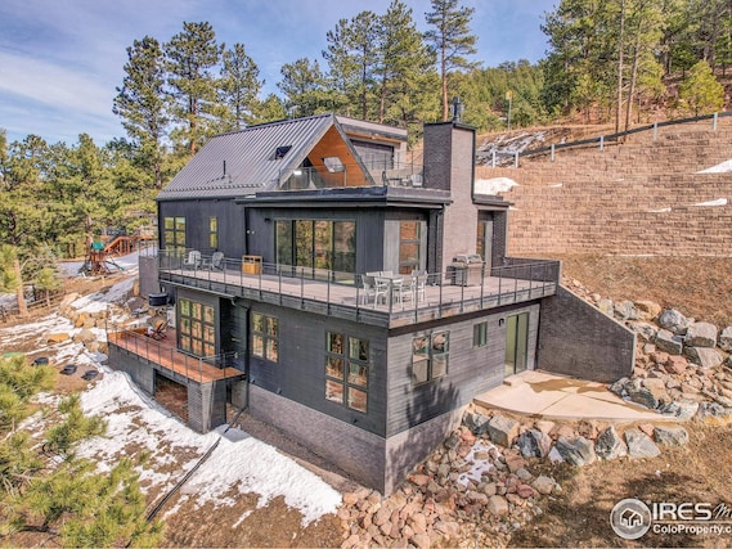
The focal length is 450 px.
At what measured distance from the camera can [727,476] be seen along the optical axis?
8.64 m

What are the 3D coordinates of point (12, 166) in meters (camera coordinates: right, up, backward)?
(-17.09, 5.22, -21.35)

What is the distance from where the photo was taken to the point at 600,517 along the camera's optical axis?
816 centimetres

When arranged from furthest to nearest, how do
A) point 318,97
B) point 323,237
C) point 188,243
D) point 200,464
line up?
point 318,97, point 188,243, point 323,237, point 200,464

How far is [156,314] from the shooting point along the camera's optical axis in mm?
19738

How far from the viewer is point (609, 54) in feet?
104

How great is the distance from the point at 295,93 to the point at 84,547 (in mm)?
38710

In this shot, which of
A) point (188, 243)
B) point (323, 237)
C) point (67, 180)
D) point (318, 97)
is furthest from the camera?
point (318, 97)

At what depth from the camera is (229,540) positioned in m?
8.46

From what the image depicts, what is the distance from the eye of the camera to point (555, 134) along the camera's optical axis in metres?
33.2

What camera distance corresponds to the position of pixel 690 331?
12.4 metres

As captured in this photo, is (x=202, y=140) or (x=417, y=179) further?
(x=202, y=140)

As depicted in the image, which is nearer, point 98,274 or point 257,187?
point 257,187

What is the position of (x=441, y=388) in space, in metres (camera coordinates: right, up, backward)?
(1.78, -2.70, -10.64)

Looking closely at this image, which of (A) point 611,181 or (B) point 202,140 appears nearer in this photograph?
(A) point 611,181

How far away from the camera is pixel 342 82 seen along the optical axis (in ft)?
113

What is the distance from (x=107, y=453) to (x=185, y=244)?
8.91 meters

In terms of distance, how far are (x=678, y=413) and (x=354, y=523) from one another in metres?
7.52

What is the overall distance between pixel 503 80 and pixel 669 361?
72.0m

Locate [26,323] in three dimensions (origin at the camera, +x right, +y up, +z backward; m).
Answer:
(-16.35, -2.35, -21.29)

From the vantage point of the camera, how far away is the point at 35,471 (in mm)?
5662

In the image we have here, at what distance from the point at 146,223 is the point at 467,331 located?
2368 cm

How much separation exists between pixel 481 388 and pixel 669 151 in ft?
50.7
